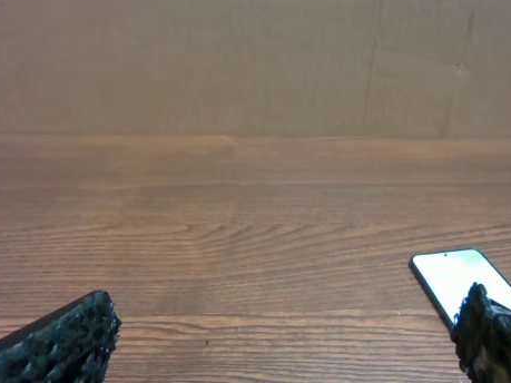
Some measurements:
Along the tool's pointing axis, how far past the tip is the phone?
~19.7 cm
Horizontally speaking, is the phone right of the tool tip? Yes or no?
yes
